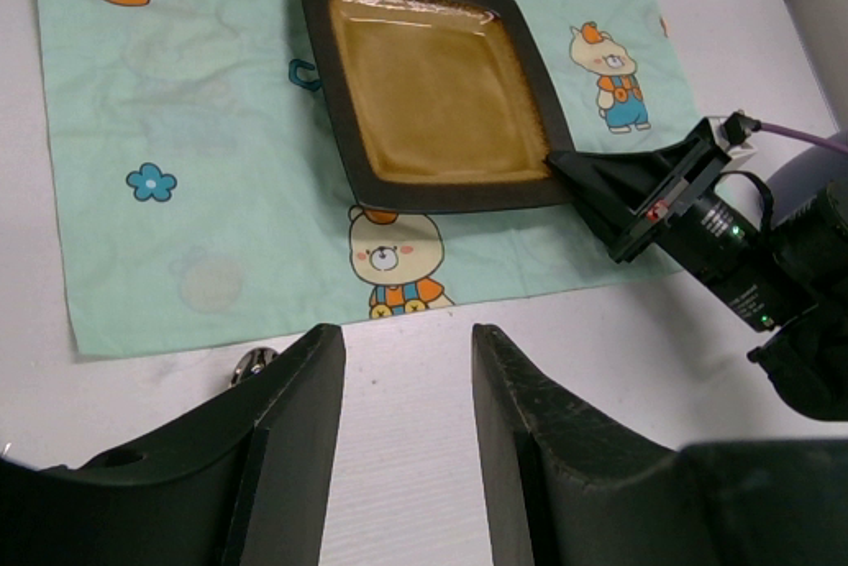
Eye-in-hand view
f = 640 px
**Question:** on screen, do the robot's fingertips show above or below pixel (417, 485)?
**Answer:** above

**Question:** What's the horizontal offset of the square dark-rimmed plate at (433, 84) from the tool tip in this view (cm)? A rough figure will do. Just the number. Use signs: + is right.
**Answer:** 1

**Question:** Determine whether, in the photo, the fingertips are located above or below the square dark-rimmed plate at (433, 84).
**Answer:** below

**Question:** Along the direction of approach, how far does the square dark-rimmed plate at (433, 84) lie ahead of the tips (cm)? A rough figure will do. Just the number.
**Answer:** 33

